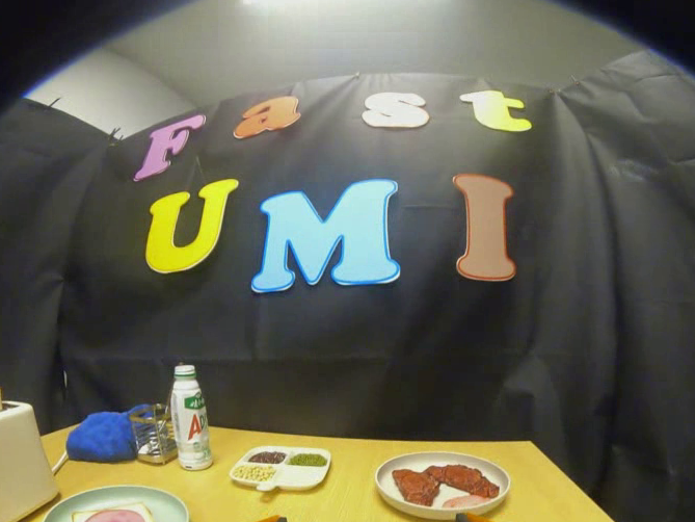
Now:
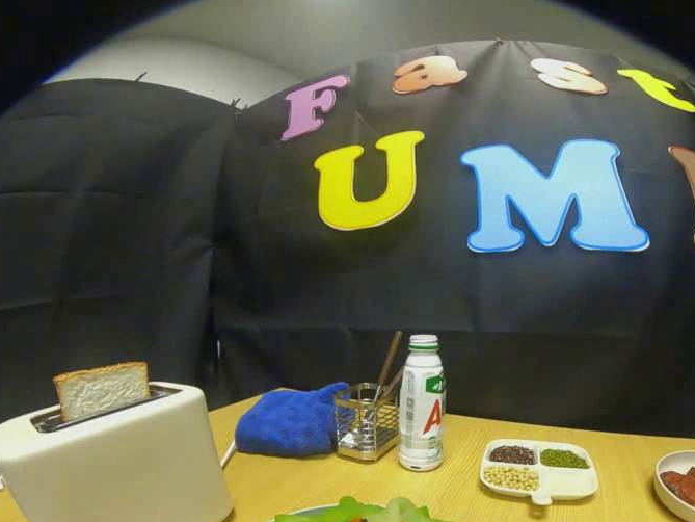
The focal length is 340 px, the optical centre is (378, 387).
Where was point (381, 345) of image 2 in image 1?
hidden
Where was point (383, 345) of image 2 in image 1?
hidden
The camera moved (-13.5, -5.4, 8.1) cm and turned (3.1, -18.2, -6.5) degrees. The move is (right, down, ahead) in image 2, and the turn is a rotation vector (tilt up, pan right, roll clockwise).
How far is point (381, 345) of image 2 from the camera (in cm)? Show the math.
In image 1: hidden, so can't triangulate
Depth by eye ≈ 77.2 cm
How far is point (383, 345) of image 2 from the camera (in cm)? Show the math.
In image 1: hidden, so can't triangulate
Depth by eye ≈ 76.8 cm
